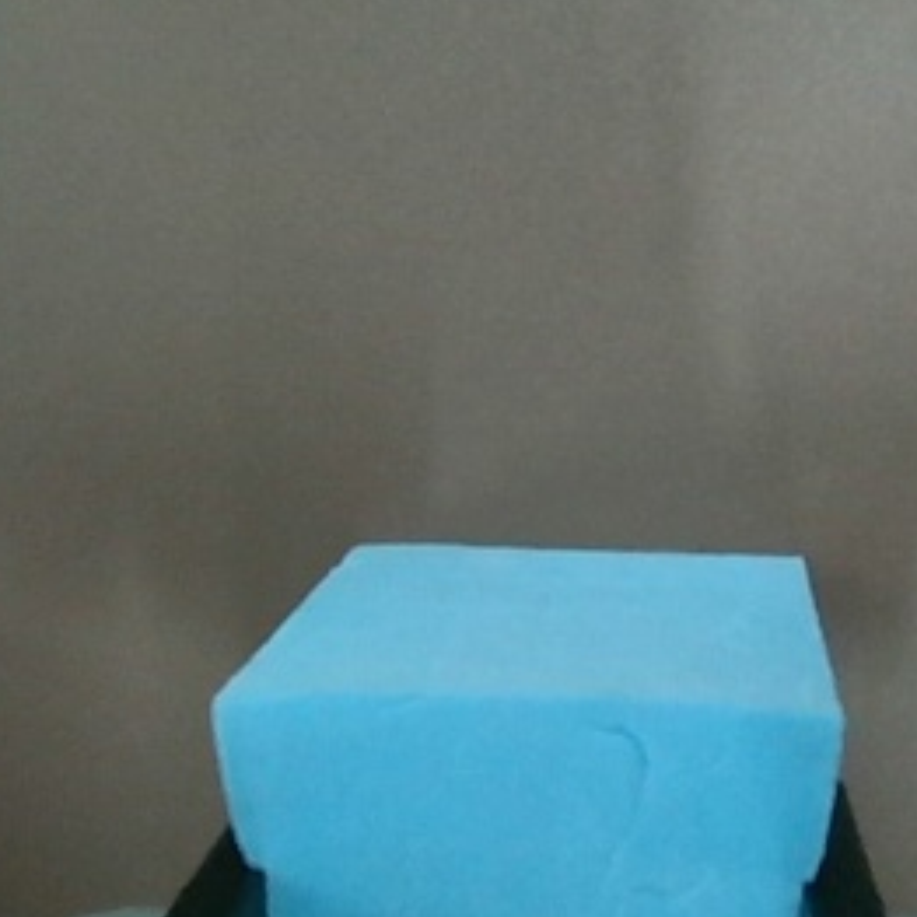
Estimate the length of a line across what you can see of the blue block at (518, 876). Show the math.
Actual size ≈ 5.1 cm
Edges: (271, 876), (806, 876)
Size in the image = 806 - 271 = 535 px
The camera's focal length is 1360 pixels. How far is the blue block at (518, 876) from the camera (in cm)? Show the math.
Distance from the camera = focal length × actual size / size in the image = 1360 × 5.1 / 535 = 13.0 cm
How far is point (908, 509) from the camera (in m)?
0.18
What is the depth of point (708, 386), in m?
0.18
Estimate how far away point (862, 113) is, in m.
0.18
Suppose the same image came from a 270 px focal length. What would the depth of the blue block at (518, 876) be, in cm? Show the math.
Distance from the camera = focal length × actual size / size in the image = 270 × 5.1 / 535 = 2.6 cm
